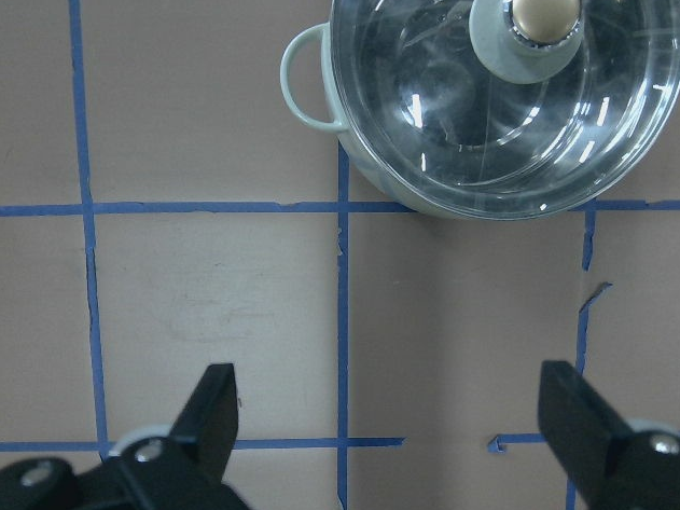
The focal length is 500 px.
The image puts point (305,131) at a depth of 18.5 inches.
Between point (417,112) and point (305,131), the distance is 4.2 inches.
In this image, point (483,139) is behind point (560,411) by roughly 11.9 inches.
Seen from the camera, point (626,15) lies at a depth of 14.0 inches.
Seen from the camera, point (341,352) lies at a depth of 19.7 inches.
